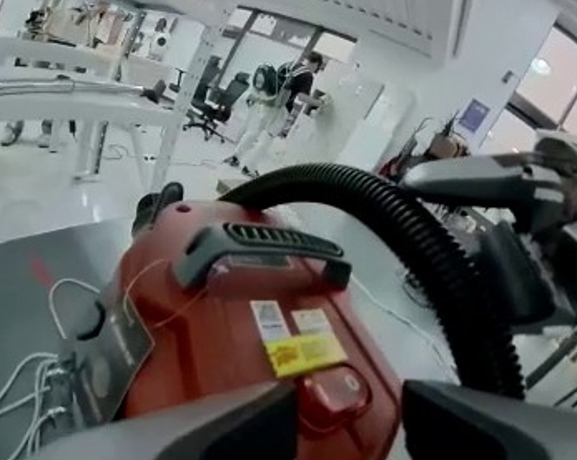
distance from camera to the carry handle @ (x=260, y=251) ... 0.159 metres
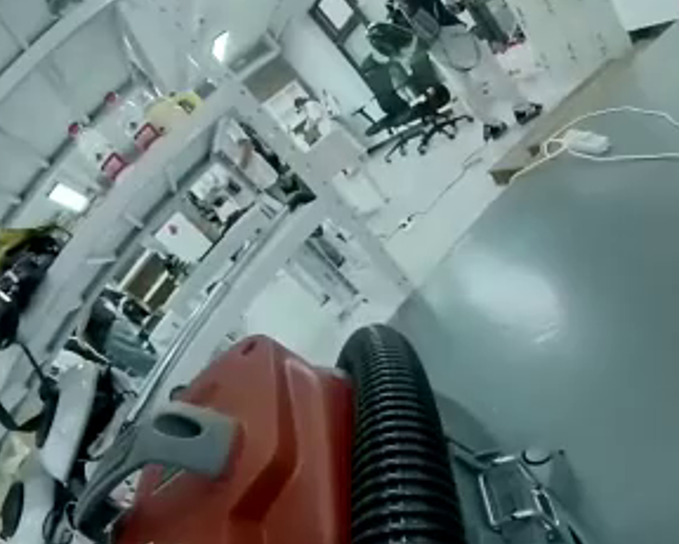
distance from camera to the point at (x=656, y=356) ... 0.386 metres
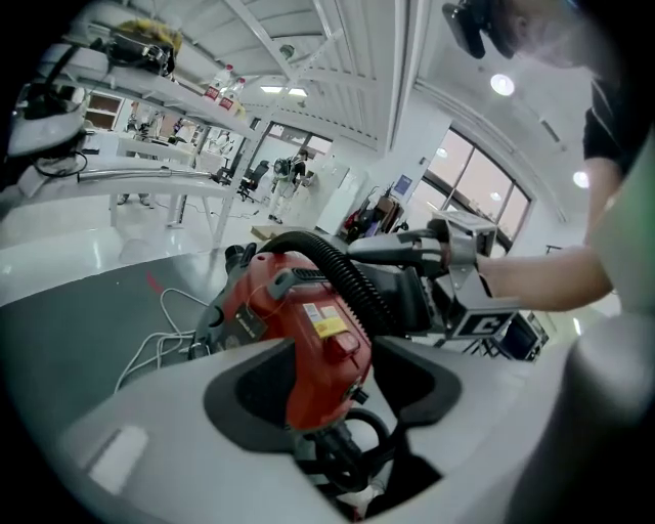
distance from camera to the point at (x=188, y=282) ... 0.554 metres
